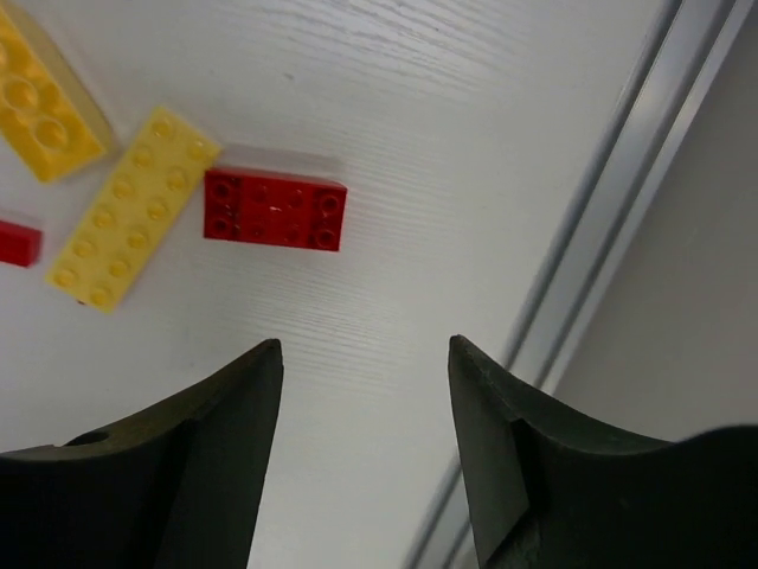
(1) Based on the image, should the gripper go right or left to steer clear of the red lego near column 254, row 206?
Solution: Right.
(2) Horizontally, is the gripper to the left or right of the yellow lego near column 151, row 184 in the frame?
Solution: Right.
